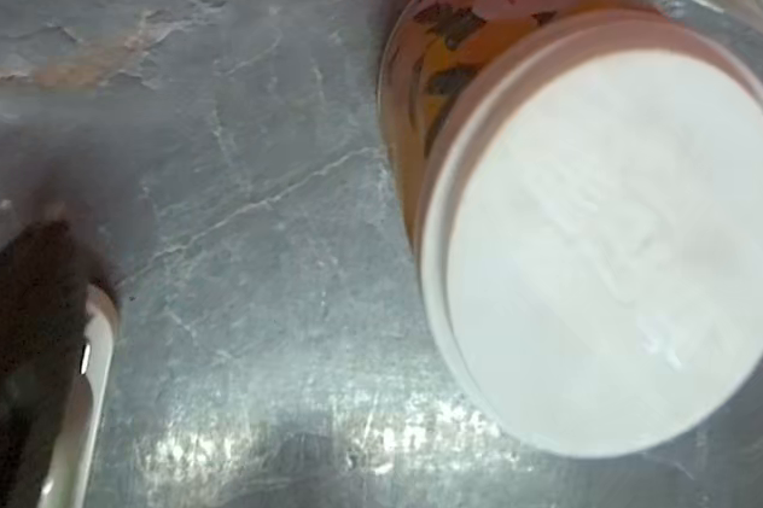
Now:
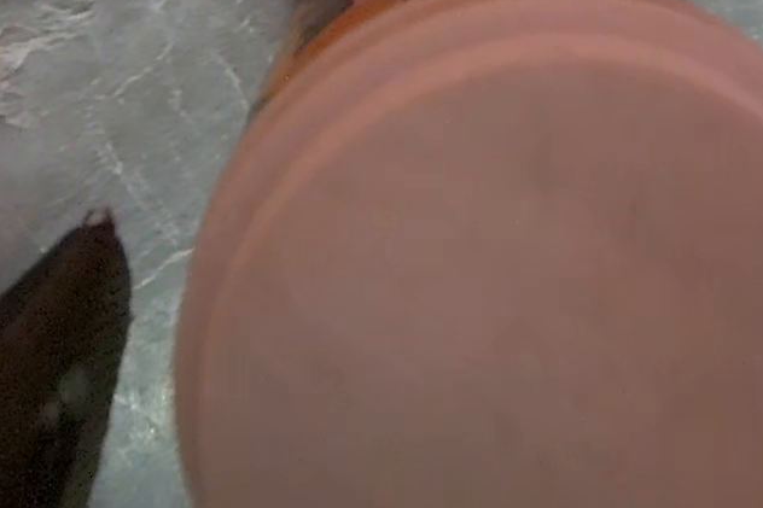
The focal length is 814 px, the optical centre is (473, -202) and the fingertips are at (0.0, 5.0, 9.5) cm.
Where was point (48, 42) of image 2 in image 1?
[187, 26]
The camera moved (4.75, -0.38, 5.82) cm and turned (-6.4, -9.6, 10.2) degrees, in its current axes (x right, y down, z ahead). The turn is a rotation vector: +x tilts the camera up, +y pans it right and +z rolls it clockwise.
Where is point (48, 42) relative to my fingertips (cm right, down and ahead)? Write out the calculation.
In image 1: (187, 26)
Lens distortion: small
Corrected for the turn = (187, 26) rotated by (6.4, 9.6, -10.2) degrees = (371, -44)
Parallax in x = 371 - 48 = 323 px
Pixels from centre = 371 - 473 = -102 px
Depth = (focal length × move right - pixels from centre × move ahead) / parallax = (814 × 4.75 - (-102) × 5.82) / 323 = (3866.5 - (-593.64)) / 323 = 4460.14 / 323 = 13.8 cm
Right of the camera ≈ -7.2 cm
Down from the camera ≈ 3.9 cm
From the fingertips = (right, down, depth) - fingertips = (-7.2, 3.9, 13.8) - (0.0, 5.0, 9.5) = (-7.2, -1.1, 4.3) cm
Between the fingers? no
